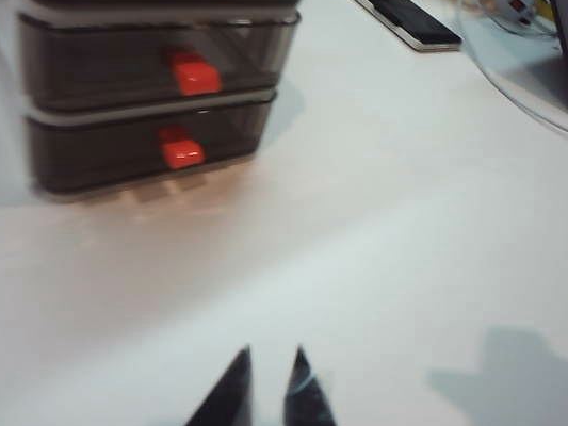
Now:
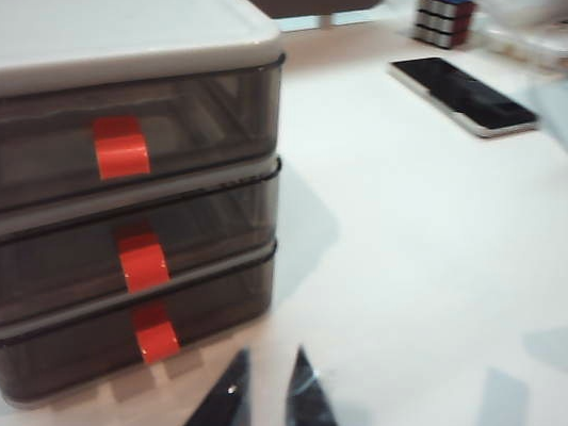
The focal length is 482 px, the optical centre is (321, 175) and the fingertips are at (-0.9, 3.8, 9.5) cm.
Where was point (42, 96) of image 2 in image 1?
out of view
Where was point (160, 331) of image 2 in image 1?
[186, 145]
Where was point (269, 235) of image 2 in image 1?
[276, 80]
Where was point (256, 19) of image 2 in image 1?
out of view
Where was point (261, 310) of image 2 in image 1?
[251, 150]
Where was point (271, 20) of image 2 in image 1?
out of view
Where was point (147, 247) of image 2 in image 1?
[199, 63]
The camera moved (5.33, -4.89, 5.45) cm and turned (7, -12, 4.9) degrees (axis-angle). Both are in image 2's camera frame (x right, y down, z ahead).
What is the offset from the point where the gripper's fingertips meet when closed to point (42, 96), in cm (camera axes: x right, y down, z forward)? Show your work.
Same point in image 1: out of view, so can't triangulate
Depth by eye ≈ 14.7 cm
Right of the camera = (x − centre x) × depth ÷ focal length = (42 − 321) × 14.7 ÷ 482 = -8.5 cm
Down from the camera = (y − centre y) × depth ÷ focal length = (96 − 175) × 14.7 ÷ 482 = -2.4 cm
Offset = (right, down, depth) − fingertips = (-8.5, -2.4, 14.7) − (-0.9, 3.8, 9.5) = (-7.6, -6.2, 5.2) cm
Would closing now pinch that exact spot? no
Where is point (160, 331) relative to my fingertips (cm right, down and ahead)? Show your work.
Same point in image 1: (186, 145)
Lens distortion: small
Without the rotation = (186, 145) rotated by (-7, 12, -4.9) degrees = (291, 211)
Parallax in x = 291 − 160 = 131 px
Pixels from centre = 291 − 321 = -30 px
Depth = (focal length × move right − pixels from centre × move ahead) ÷ parallax = (482 × 5.33 − (-30) × 5.45) ÷ 131 = (2569.06 − (-163.5)) ÷ 131 = 2732.56 ÷ 131 = 20.9 cm
Right of the camera = (x − centre x) × depth ÷ focal length = (160 − 321) × 20.9 ÷ 482 = -7.0 cm
Down from the camera = (y − centre y) × depth ÷ focal length = (331 − 175) × 20.9 ÷ 482 = 6.8 cm
Offset = (right, down, depth) − fingertips = (-7.0, 6.8, 20.9) − (-0.9, 3.8, 9.5) = (-6.1, 3.0, 11.4) cm
Would closing now pinch that exact spot? no
